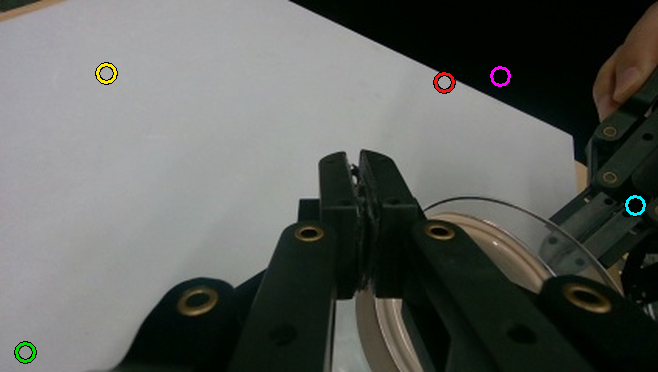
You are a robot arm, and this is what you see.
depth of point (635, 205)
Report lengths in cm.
14.1 cm
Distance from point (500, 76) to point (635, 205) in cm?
38.9 cm
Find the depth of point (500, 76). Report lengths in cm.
47.5 cm
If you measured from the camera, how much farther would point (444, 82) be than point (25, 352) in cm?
25.5 cm
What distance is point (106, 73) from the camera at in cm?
25.8 cm
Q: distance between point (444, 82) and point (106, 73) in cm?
34.3 cm
